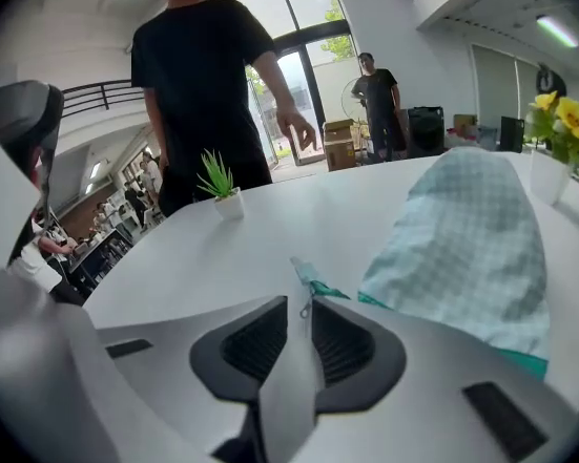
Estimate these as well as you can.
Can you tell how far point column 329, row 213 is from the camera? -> 0.215 m.
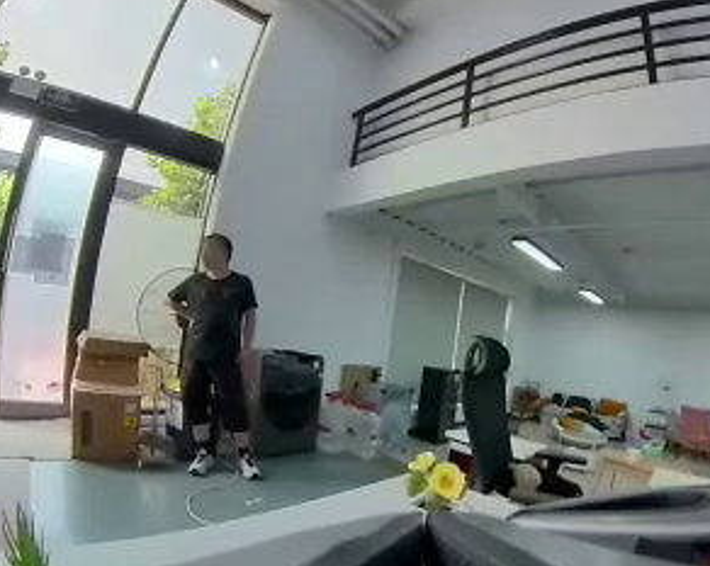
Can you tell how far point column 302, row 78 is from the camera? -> 3.778 m.
